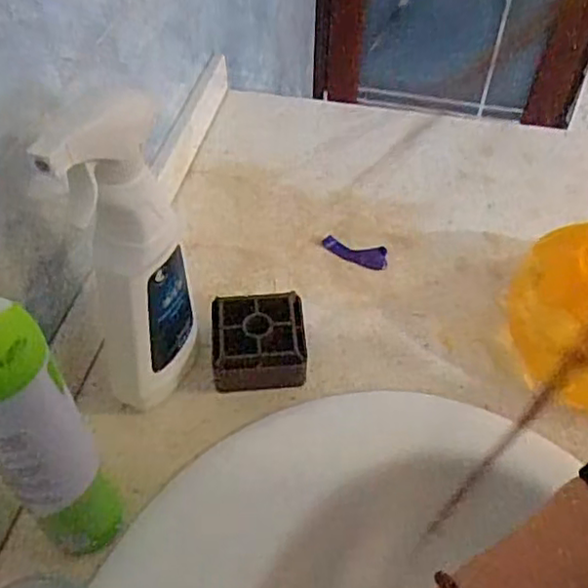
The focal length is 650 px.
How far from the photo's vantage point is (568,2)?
4.672ft

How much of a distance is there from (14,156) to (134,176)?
0.091 metres

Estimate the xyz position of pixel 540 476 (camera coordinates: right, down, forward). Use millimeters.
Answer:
(199, 147, 523)

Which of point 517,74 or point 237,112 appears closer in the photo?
point 237,112

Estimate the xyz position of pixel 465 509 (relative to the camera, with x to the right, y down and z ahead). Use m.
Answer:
(0.138, 0.172, 0.522)

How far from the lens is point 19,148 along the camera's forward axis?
440 millimetres

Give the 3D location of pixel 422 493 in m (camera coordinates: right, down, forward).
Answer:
(0.103, 0.159, 0.523)

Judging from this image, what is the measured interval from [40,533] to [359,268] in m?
0.362

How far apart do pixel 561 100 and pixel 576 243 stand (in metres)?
1.466

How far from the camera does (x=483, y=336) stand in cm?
59.7

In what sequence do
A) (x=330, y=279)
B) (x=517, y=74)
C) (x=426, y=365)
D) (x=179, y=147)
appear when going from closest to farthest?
1. (x=426, y=365)
2. (x=330, y=279)
3. (x=179, y=147)
4. (x=517, y=74)

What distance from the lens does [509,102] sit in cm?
179.2

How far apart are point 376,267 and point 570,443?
24.5 cm

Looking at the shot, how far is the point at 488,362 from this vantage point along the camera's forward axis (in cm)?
57.9

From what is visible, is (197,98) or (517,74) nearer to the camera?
(197,98)

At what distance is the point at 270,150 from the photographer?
79.3 centimetres

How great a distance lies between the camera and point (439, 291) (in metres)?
0.636

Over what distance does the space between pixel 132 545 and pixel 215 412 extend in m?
0.116

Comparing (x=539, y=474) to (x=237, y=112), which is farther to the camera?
(x=237, y=112)

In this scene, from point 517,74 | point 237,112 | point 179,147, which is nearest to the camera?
point 179,147

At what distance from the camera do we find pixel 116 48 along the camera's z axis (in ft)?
1.864

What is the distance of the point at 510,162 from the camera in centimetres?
75.6

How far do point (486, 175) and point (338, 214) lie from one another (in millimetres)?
186
